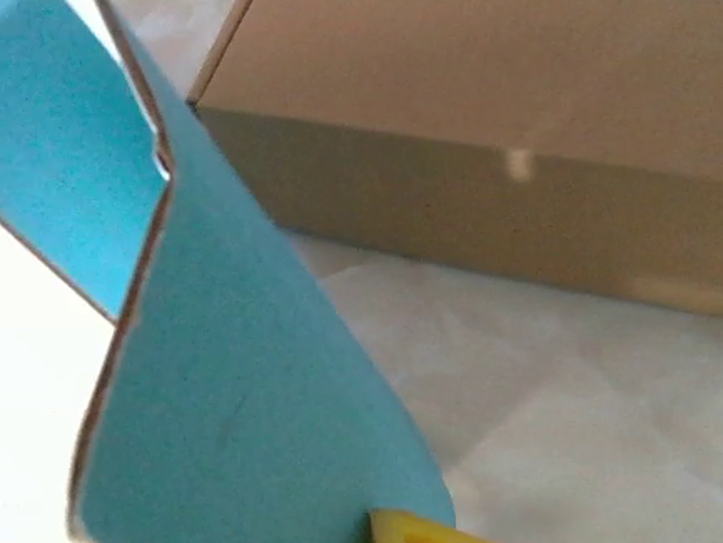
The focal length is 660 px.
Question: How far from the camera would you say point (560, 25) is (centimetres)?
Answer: 14.7 centimetres.

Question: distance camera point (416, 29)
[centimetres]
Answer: 15.8 centimetres.

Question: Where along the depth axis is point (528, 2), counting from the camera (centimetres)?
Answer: 15.2 centimetres.

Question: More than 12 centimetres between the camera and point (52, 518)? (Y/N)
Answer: Y.

